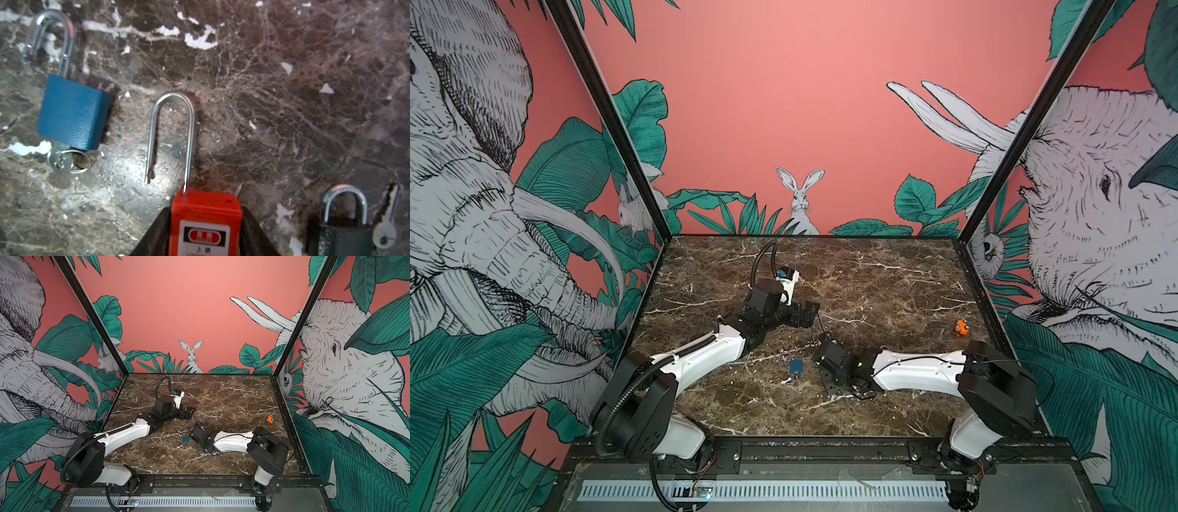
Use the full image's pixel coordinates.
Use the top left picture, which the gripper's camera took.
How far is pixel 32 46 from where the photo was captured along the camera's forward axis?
0.309ft

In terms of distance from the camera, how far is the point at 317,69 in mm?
90

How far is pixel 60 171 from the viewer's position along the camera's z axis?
0.300ft

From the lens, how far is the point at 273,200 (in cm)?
9.5

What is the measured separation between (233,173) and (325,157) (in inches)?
2.36

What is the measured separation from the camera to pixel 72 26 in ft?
0.290

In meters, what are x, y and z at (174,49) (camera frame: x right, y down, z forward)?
(-0.019, -0.050, 0.093)

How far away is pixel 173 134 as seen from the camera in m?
0.095

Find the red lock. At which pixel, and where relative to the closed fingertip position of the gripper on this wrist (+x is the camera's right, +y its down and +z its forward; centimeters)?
[206,203], offset (0.3, -1.4, -1.5)

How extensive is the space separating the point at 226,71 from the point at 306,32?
0.177ft

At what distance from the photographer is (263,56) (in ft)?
0.298

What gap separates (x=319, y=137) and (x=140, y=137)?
0.382 feet

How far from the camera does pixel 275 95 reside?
0.301 feet

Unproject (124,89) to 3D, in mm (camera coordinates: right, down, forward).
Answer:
(-52, -27, 95)

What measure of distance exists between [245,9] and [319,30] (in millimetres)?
47
